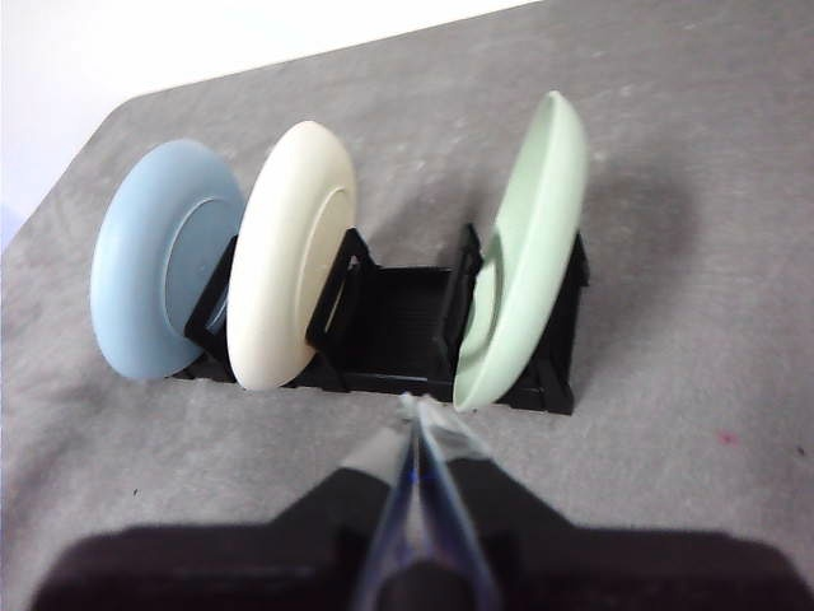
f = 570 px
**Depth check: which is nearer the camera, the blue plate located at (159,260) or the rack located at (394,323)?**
The blue plate.

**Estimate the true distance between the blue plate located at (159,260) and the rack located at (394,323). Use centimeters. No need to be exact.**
19 centimeters.

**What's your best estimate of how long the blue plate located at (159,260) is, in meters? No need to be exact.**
0.19 meters.

